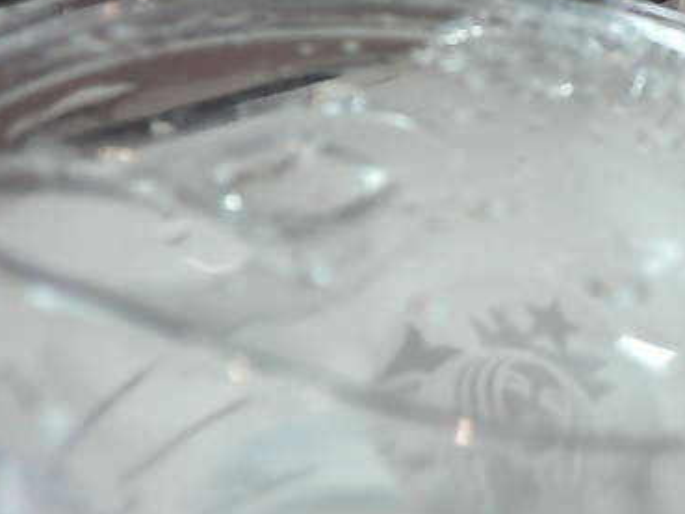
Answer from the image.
Identify the one closer to the camera: point (411,412) or point (613,264).
point (411,412)
Guess how far point (528,158) is from the lens.
approx. 0.344 m
Depth reading at point (39,147)?
approx. 0.339 m
